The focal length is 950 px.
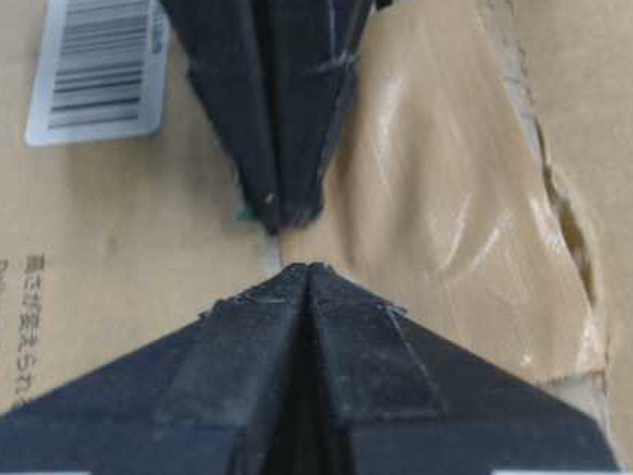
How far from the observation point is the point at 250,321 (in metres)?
0.111

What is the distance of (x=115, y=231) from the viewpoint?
16.2 centimetres

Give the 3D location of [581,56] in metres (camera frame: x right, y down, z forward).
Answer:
(0.043, -0.029, 0.156)

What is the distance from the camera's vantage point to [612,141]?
0.148 m

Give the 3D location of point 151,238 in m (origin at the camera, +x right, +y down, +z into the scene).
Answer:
(-0.028, 0.000, 0.159)

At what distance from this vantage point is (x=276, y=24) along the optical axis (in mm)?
129

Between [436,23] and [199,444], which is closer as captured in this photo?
[199,444]

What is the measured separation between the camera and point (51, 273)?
16.1cm

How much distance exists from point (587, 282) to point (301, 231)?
0.045 metres

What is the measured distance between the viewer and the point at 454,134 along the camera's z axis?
0.153 meters

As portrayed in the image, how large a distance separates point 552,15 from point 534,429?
0.105 m

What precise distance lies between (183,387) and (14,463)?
0.062 ft

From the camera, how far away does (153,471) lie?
6.7 cm

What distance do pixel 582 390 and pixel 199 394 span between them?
0.069 metres

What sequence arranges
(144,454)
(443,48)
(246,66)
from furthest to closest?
1. (443,48)
2. (246,66)
3. (144,454)

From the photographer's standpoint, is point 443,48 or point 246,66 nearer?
point 246,66

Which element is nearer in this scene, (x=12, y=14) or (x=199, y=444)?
(x=199, y=444)

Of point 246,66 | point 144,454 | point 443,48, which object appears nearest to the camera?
point 144,454

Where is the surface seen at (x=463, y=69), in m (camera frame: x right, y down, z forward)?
(0.024, -0.028, 0.159)

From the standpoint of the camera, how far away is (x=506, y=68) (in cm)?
15.8

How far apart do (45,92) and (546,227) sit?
0.098m

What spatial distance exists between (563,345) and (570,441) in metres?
0.065

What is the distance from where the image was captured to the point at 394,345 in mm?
100
